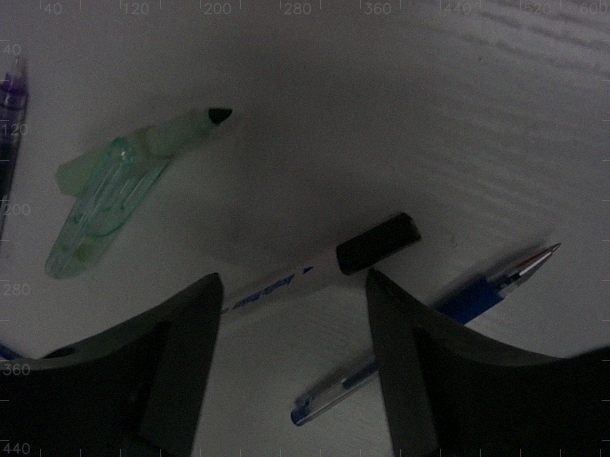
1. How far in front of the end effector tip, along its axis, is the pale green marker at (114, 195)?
roughly 2.3cm
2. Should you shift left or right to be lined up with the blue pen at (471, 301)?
right
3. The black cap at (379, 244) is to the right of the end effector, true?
yes
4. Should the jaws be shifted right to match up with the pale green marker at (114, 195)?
no
